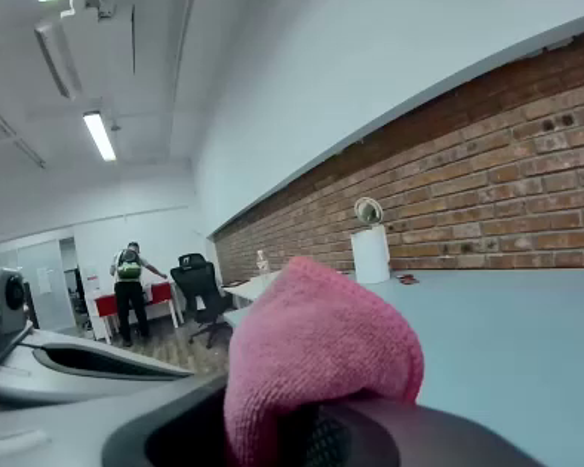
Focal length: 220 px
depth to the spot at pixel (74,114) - 201 centimeters.
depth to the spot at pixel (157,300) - 301 centimeters.
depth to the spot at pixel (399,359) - 7 centimeters.
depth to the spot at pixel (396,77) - 78 centimeters.
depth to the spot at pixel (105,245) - 332 centimeters.
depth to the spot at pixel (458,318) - 41 centimeters.
